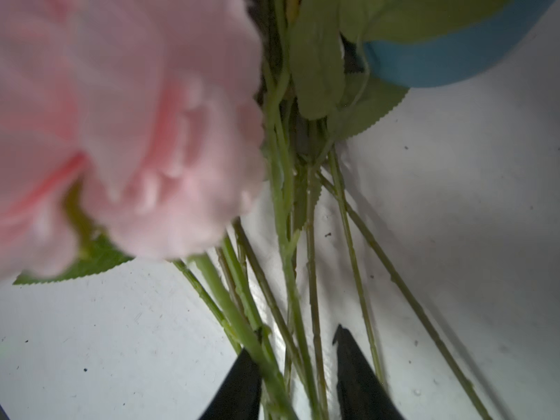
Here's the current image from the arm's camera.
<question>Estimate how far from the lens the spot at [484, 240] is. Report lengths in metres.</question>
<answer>About 0.114 m.</answer>
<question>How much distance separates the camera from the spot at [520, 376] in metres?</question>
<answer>About 0.108 m.</answer>
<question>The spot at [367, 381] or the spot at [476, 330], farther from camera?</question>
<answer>The spot at [476, 330].</answer>
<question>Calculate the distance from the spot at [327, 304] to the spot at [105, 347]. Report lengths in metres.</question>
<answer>About 0.173 m.</answer>
